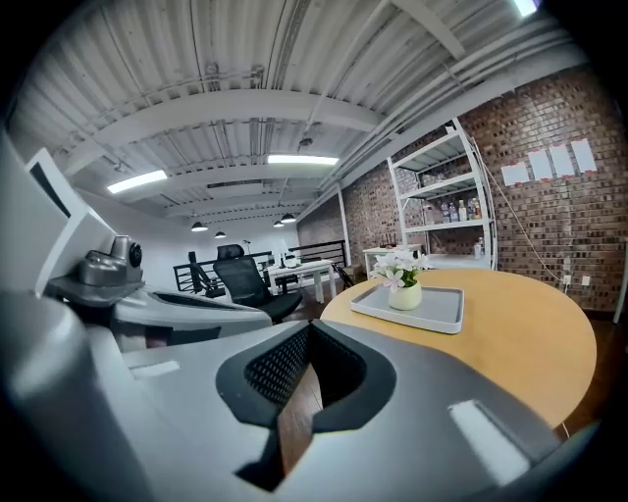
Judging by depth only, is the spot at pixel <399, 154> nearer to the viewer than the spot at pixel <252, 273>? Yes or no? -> No.
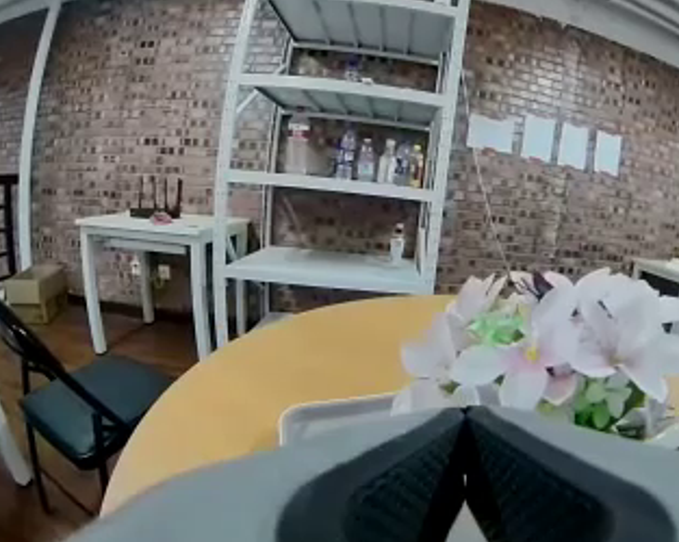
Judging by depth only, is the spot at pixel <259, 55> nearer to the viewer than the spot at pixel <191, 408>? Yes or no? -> No.
